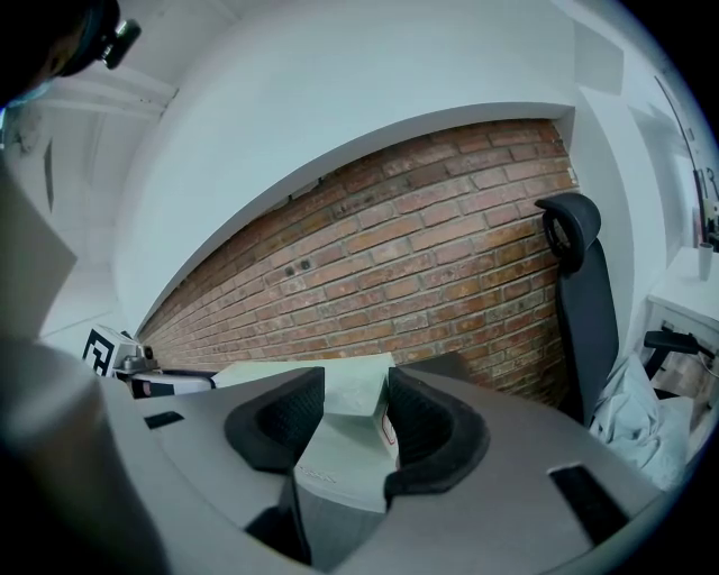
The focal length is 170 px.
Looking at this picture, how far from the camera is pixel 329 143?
341mm

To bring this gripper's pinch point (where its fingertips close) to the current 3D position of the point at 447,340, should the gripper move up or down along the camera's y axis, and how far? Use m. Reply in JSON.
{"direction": "down", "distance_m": 0.147}

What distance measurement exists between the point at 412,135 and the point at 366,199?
22.5cm

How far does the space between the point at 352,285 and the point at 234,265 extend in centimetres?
54.1

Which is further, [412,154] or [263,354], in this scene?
[263,354]

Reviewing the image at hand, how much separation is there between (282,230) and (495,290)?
0.74 m

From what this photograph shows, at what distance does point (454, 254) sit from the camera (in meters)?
0.45

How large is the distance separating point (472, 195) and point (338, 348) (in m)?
0.67

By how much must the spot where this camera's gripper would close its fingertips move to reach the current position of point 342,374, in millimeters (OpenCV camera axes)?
(-4, 12, 1)

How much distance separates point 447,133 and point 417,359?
2.449ft

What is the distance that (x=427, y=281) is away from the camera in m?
0.49

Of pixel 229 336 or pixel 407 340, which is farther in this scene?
pixel 229 336

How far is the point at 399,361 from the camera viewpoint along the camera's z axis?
0.55 metres

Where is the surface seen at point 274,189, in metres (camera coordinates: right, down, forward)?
(-0.237, -0.259, 0.417)

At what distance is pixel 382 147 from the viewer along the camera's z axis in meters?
0.39

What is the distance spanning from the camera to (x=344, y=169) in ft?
1.55

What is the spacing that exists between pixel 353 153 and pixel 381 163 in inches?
4.06

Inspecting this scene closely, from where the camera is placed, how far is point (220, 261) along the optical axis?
0.66 metres

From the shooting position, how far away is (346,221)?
506 mm

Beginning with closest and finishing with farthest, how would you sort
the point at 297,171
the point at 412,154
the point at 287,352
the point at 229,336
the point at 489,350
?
the point at 297,171, the point at 412,154, the point at 489,350, the point at 287,352, the point at 229,336

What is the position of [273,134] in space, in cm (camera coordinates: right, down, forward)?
(-24.2, -41.9, 36.2)

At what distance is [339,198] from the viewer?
496 millimetres

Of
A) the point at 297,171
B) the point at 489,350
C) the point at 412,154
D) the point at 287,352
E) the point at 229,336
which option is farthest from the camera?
the point at 229,336

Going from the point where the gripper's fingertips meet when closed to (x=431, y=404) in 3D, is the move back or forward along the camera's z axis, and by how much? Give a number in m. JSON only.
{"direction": "back", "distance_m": 0.047}

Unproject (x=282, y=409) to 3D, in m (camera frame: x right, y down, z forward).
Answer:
(-0.034, 0.058, 0.061)

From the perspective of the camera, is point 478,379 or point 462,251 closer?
point 462,251

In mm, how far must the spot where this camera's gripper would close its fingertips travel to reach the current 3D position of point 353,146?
461
